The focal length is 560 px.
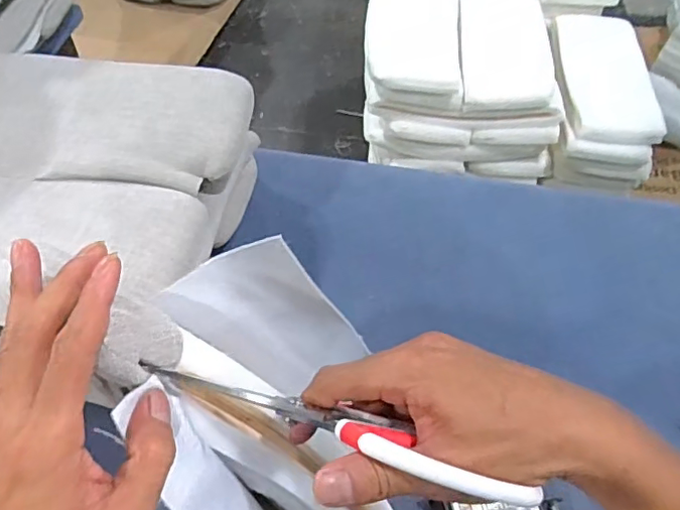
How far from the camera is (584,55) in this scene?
59.65 inches

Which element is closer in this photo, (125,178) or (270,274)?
(270,274)

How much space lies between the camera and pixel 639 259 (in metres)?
0.879

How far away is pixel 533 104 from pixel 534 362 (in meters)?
0.823

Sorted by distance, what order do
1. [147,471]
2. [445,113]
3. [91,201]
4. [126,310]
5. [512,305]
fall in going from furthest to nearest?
[445,113]
[512,305]
[91,201]
[126,310]
[147,471]

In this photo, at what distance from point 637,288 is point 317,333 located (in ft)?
2.105

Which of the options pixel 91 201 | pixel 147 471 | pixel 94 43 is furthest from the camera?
pixel 94 43

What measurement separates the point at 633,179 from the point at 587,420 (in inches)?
55.55

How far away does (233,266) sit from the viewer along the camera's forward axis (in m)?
0.317

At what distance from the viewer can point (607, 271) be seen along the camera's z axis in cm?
86.3

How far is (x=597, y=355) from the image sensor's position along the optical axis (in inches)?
30.59

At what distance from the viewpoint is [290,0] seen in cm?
243.4

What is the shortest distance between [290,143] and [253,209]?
1.176m

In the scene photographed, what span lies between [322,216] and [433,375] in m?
0.641

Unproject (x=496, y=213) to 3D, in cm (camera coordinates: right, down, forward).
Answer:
(23.8, -6.4, 89.7)

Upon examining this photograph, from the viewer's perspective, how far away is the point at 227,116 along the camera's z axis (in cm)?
72.8

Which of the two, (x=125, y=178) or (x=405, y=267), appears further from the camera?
(x=405, y=267)

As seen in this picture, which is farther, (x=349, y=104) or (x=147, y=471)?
(x=349, y=104)

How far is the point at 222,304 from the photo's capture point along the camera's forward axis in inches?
13.11

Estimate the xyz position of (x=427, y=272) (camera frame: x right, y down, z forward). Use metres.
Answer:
(0.127, 0.026, 0.847)

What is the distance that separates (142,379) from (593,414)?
20.6 cm

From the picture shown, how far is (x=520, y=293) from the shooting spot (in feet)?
2.737

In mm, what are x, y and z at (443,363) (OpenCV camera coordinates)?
(49, 52, 278)
